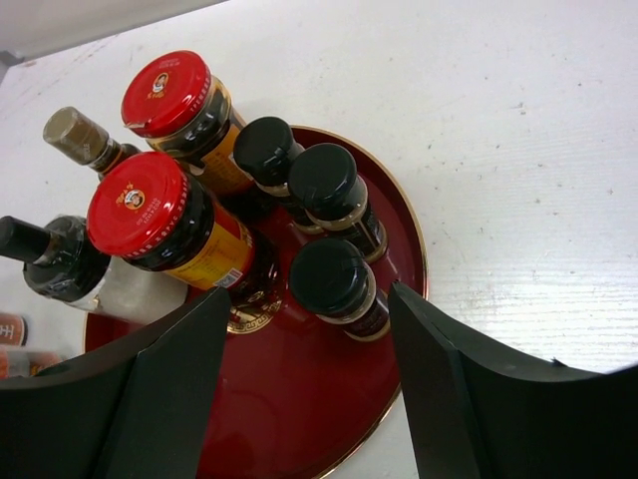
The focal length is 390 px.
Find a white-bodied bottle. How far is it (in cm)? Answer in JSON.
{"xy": [55, 263], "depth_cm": 25.4}
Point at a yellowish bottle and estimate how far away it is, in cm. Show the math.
Position in the image: (75, 132)
Edge pixels: (73, 160), (97, 125)
Apparent span = √((97 − 73)² + (160 − 125)²) = 42 px
Actual span ≈ 2.7 cm
Distance from the camera = focal length × actual span / apparent span = 390 × 2.7 / 42 = 25.1 cm
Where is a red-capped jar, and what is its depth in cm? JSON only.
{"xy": [164, 93], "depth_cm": 24.6}
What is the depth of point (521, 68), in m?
0.326
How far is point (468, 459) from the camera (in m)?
0.072
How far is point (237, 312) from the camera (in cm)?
31.8
